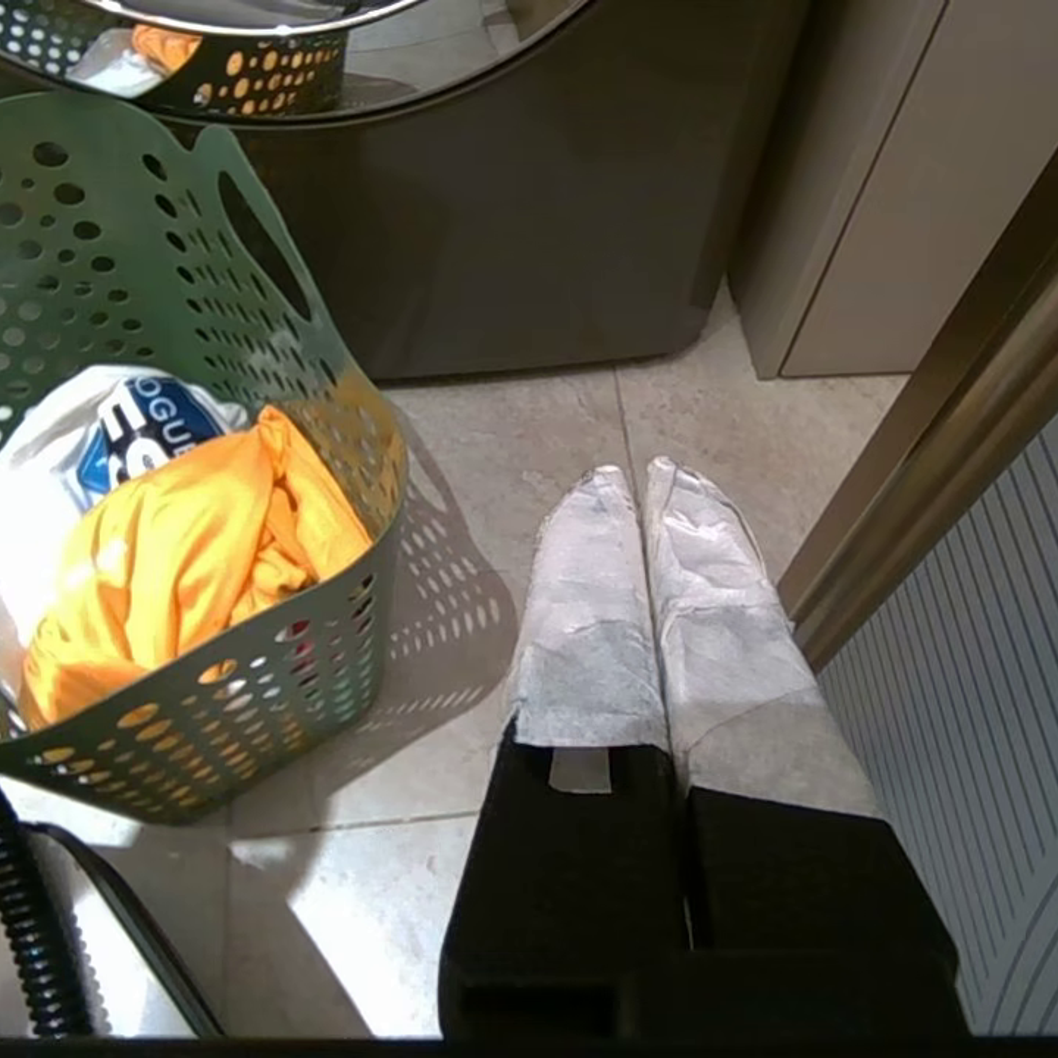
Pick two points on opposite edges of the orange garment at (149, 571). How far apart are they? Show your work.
Actual size ~ 21.4 cm
Edge pixels: (34, 633), (331, 474)
Size in pixels = sqrt((331 - 34)**2 + (633 - 474)**2) = 337 px
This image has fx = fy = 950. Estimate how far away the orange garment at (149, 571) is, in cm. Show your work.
Depth = focal length * actual size / size in pixels = 950 * 21.4 / 337 = 60.3 cm
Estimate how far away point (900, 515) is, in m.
0.46
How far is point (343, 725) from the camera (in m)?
0.70
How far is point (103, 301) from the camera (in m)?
0.70
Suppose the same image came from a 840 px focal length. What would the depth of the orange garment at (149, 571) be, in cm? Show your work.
Depth = focal length * actual size / size in pixels = 840 * 21.4 / 337 = 53.3 cm
